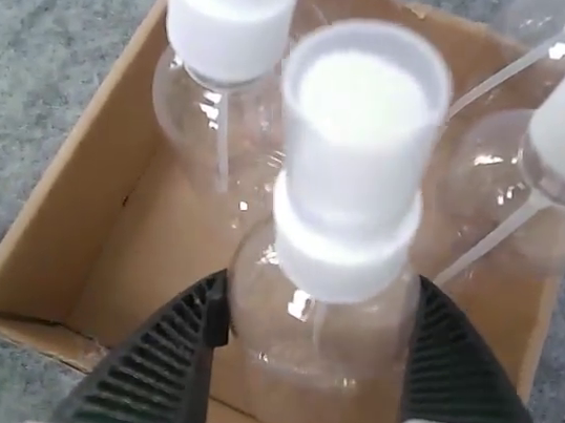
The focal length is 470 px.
the spot at 181,312 or the spot at 245,380 nearer to camera
Format: JSON

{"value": "spot at 181,312"}

What's the z-distance of the spot at 86,199 from the camera? I need it in inches. A rough figure will do. Format: JSON

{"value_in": 7}

How far is the spot at 465,59 from me, looking through this camera? I need it in inches. A rough figure will do. Format: JSON

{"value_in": 7}

Can you tell me which is farther away, the spot at 250,415 or the spot at 273,362? Format: JSON

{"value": "spot at 250,415"}

Tell me if the spot at 147,387 is nearer to the camera than 2 inches. Format: JSON

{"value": false}

